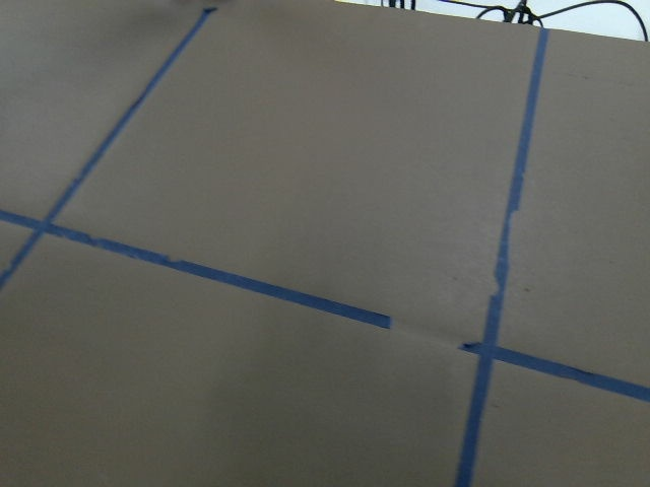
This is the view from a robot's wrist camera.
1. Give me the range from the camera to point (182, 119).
49.0 centimeters
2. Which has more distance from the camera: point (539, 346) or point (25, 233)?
Point (25, 233)
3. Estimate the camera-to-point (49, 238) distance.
41.7 centimeters
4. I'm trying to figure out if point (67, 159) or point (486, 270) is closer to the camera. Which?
Point (486, 270)
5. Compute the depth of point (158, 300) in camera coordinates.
37.8 centimeters
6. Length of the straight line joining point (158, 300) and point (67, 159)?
20.1 centimeters
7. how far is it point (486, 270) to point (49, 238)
37.8 centimeters
